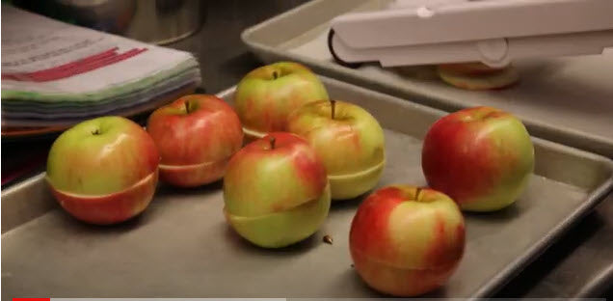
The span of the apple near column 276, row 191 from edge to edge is 0.07 m.
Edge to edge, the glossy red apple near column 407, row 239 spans 0.08 m.
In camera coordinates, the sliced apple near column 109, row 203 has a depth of 1.04 m.
